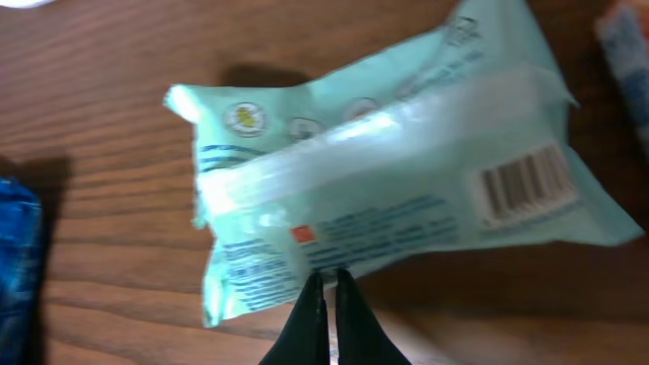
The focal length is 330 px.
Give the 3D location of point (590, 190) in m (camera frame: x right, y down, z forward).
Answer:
(0.077, 0.003, 0.093)

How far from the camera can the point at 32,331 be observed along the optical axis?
15.8 cm

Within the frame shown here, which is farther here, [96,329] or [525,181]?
[96,329]

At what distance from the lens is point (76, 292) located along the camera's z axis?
15.2cm

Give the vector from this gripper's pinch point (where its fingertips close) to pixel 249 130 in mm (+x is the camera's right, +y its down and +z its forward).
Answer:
(-21, -50, 2)

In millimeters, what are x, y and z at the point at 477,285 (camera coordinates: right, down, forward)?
(50, 34, 106)

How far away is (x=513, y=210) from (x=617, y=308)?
0.166ft

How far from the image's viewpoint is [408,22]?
0.384ft

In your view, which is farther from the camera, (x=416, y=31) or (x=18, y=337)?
(x=18, y=337)

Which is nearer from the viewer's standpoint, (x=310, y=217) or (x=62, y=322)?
(x=310, y=217)

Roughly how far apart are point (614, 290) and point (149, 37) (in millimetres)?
199

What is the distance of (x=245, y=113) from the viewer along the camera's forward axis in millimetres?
99

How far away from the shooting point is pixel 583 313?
0.320 feet

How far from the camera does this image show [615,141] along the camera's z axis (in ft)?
0.322

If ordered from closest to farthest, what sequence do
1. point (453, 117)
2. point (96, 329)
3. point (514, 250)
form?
point (453, 117) < point (514, 250) < point (96, 329)

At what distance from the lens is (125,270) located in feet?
0.476

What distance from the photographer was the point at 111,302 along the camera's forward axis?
0.146 meters

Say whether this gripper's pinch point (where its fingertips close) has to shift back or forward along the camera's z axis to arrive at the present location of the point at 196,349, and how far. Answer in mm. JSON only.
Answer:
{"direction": "forward", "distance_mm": 38}

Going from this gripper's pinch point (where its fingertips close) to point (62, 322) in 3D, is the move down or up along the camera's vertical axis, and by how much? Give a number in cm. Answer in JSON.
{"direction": "down", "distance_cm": 3.2}

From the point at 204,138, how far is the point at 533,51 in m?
0.088

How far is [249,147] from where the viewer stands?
94 millimetres

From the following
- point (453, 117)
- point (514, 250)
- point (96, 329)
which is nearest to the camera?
point (453, 117)

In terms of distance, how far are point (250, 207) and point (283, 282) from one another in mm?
25

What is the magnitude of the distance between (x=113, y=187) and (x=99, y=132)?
28 millimetres

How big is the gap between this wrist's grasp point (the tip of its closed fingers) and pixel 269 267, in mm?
18

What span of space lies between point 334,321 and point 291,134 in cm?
6.8

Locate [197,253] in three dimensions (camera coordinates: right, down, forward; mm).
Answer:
(-51, 30, 135)
